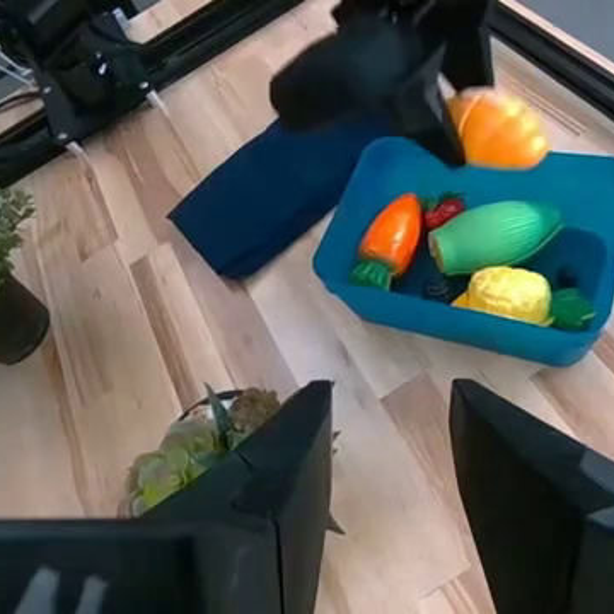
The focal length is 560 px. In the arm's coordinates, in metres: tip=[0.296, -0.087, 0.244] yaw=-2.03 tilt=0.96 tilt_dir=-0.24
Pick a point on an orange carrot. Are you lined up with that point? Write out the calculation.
Orange carrot: at (389, 231)
Where the gripper would land if it went straight down: (497, 568)
Error right in the picture ≈ -0.043 m
Error up in the picture ≈ 0.223 m
Picture right, in the arm's axes = (cos(yaw), sin(yaw)) = (cos(-2.03), sin(-2.03)) = (-0.443, -0.896)
Picture up, in the arm's axes = (-sin(yaw), cos(yaw)) = (0.896, -0.443)
Move = error right · picture right + error up · picture up = -0.043 · (-0.443, -0.896) + 0.223 · (0.896, -0.443) = (0.219, -0.060) m
Goal = tip + move = (0.296, -0.087) + (0.219, -0.060) = (0.515, -0.147) m
Distance to move = √(0.219² + (-0.060)²) = 0.227 m
Lined up (within 0.02 m)? 0.227 ≥ 0.02, so no
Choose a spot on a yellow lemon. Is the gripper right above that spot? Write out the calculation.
Yellow lemon: at (505, 295)
Where the gripper would land if it went straight down: (497, 568)
Error right in the picture ≈ 0.029 m
Error up in the picture ≈ 0.146 m
Picture right, in the arm's axes = (cos(yaw), sin(yaw)) = (cos(-2.03), sin(-2.03)) = (-0.443, -0.896)
Picture up, in the arm's axes = (-sin(yaw), cos(yaw)) = (0.896, -0.443)
Move = error right · picture right + error up · picture up = 0.029 · (-0.443, -0.896) + 0.146 · (0.896, -0.443) = (0.118, -0.091) m
Goal = tip + move = (0.296, -0.087) + (0.118, -0.091) = (0.414, -0.178) m
Distance to move = √(0.118² + (-0.091)²) = 0.149 m
Lined up (within 0.02 m)? 0.149 ≥ 0.02, so no
